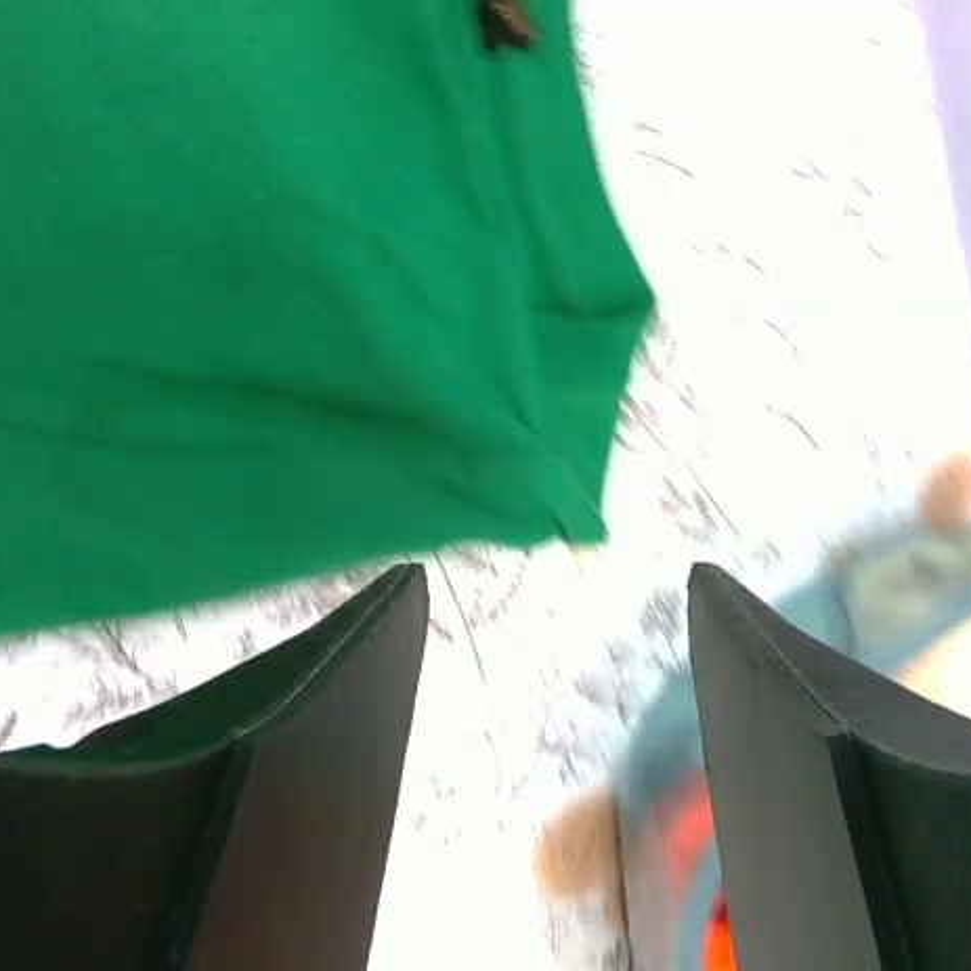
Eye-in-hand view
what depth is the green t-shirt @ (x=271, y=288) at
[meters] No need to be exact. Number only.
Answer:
0.19
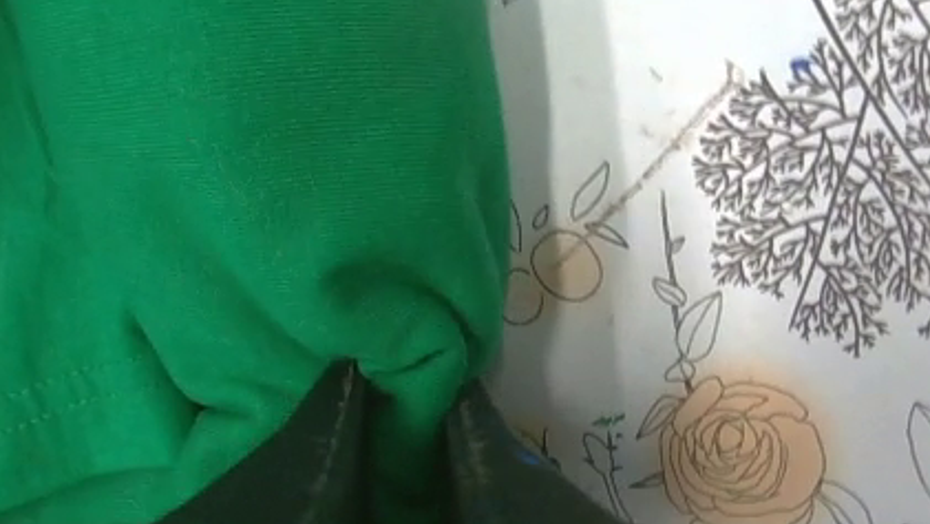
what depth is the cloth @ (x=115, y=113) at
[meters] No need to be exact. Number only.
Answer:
0.13
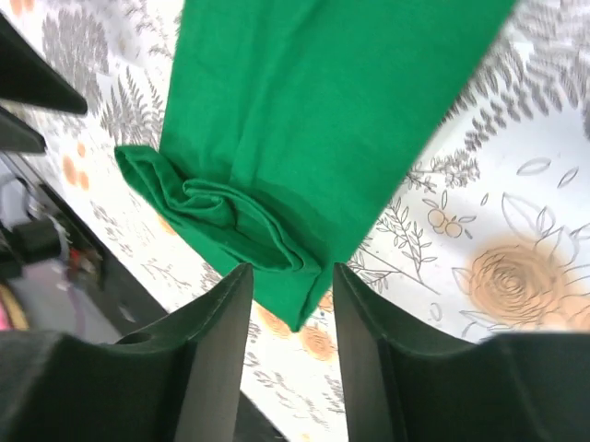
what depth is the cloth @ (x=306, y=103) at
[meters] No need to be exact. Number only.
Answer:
0.21
